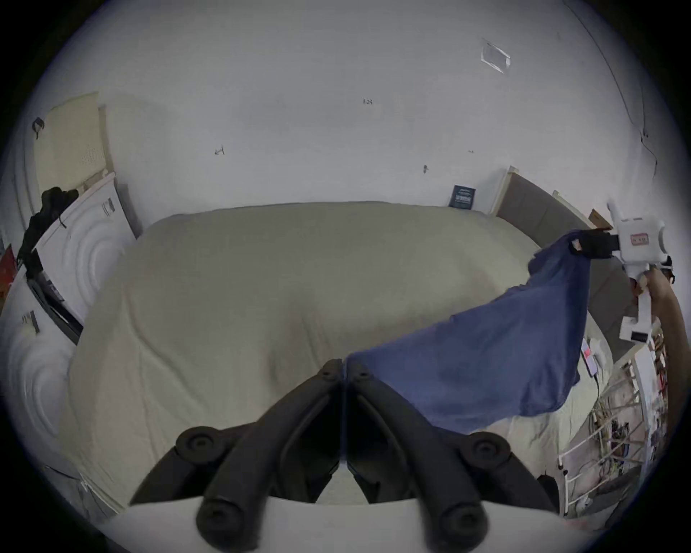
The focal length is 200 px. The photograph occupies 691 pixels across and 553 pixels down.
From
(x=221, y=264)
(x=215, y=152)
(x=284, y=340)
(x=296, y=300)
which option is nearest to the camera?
(x=284, y=340)

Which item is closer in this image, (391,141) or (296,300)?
(296,300)

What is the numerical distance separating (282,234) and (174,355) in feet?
1.62

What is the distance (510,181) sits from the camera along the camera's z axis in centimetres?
88.1

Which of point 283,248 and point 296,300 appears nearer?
point 296,300

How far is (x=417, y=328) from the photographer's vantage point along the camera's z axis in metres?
0.43

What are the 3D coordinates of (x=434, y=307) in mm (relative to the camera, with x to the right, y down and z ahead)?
(222, 76, 477)

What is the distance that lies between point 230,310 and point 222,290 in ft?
0.25

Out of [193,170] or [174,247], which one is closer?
[174,247]

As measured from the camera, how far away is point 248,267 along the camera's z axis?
532mm

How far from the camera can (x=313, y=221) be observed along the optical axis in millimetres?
742

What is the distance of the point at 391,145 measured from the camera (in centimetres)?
78.9

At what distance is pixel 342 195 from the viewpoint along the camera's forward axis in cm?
92.8

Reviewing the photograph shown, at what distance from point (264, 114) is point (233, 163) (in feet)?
0.83

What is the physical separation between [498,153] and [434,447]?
1.40 metres

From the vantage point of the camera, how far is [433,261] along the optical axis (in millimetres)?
615

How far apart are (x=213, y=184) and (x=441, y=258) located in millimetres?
1013

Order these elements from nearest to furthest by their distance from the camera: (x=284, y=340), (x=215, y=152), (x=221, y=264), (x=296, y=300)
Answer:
(x=284, y=340), (x=296, y=300), (x=221, y=264), (x=215, y=152)

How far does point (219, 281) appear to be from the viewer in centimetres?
48.5

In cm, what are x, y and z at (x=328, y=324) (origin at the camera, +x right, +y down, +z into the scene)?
(-3.6, 9.9, 42.5)

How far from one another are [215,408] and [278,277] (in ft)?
1.13

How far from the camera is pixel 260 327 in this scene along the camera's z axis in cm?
40.2

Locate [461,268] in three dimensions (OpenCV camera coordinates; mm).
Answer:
(381, -30, 601)
